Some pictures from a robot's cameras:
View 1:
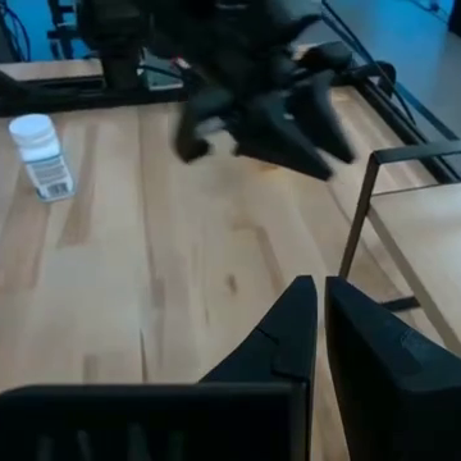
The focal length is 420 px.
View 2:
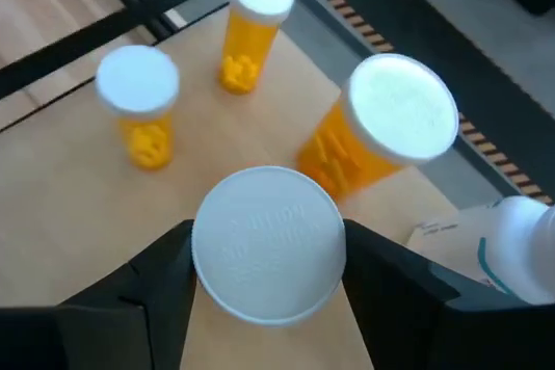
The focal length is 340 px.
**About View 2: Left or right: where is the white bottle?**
Right.

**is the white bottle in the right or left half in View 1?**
Left.

